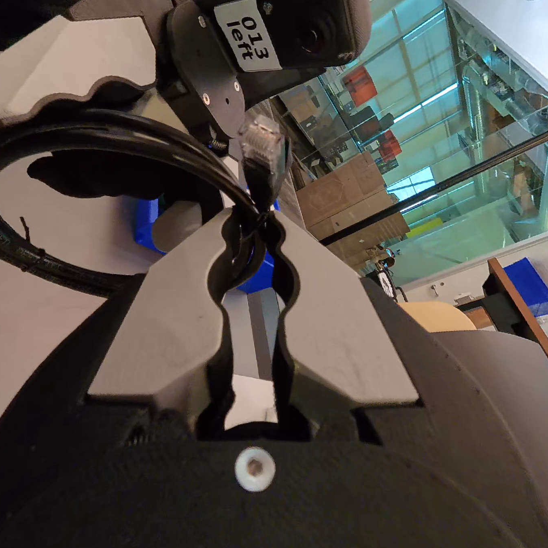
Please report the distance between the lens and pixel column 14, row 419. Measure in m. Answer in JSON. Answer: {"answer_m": 0.059}
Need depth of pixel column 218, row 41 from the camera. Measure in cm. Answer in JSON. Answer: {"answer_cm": 17.5}
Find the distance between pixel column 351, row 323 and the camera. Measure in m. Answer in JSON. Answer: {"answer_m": 0.082}
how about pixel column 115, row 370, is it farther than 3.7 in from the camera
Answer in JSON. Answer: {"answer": false}
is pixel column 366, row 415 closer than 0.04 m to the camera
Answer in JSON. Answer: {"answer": false}
